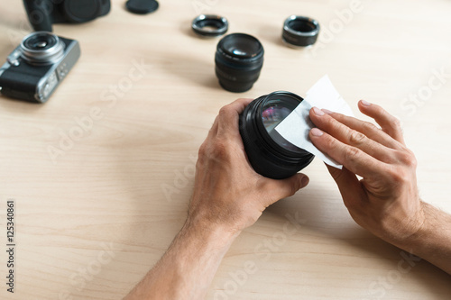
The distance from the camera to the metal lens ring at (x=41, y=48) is 0.854m.
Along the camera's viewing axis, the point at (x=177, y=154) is 0.798m out.
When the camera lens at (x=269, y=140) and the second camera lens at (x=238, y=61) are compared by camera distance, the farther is the second camera lens.
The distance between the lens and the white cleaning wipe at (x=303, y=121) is 0.701m.
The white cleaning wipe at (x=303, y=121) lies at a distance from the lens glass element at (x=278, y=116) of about 0.035m.
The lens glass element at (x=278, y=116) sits 0.722m from the camera.
